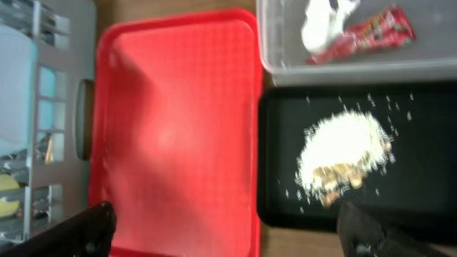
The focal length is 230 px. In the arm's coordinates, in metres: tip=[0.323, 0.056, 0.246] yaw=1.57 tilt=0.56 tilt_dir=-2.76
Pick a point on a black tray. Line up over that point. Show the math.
Black tray: at (415, 203)
Spot straight below the gripper: (265, 166)
Offset right in the picture ≈ 0.186 m
Offset up in the picture ≈ -0.042 m
Picture right, in the arm's axes = (cos(yaw), sin(yaw)) = (cos(1.57), sin(1.57)) = (0.001, 1.000)
Picture up, in the arm's axes = (-sin(yaw), cos(yaw)) = (-1.000, 0.001)
Move = offset right · picture right + offset up · picture up = 0.186 · (0.001, 1.000) + (-0.042) · (-1.000, 0.001) = (0.042, 0.186) m
Target = tip + move = (0.323, 0.056) + (0.042, 0.186) = (0.365, 0.242) m
Distance to move = √(0.042² + 0.186²) = 0.191 m
Already lined up (within 0.02 m)? 0.191 ≥ 0.02, so no
